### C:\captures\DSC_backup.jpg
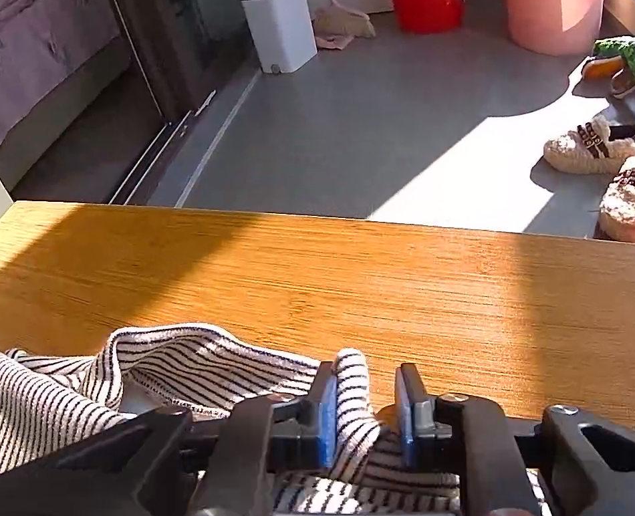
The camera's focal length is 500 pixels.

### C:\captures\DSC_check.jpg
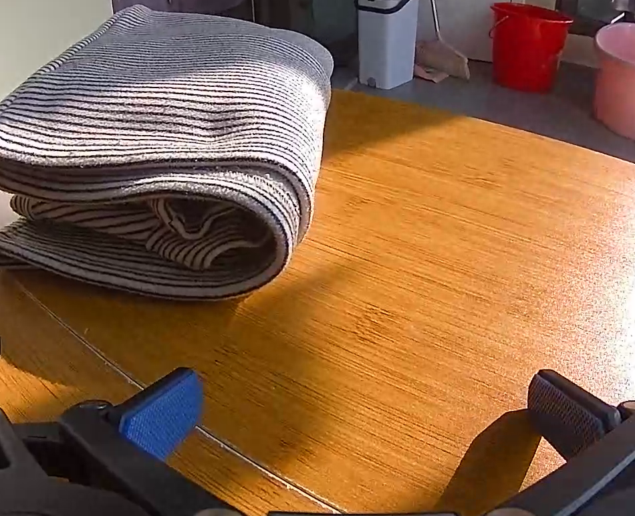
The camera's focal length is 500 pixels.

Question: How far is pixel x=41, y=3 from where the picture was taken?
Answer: 0.585 meters

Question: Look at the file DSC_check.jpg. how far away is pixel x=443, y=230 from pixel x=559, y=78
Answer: 2.061 meters

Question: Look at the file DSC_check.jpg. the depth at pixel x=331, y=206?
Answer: 0.247 meters

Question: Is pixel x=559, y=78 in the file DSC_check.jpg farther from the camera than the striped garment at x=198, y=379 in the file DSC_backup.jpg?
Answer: Yes

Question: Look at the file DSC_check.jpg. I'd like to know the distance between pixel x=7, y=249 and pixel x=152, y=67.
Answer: 0.113 meters

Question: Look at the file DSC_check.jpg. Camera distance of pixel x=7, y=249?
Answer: 0.209 meters

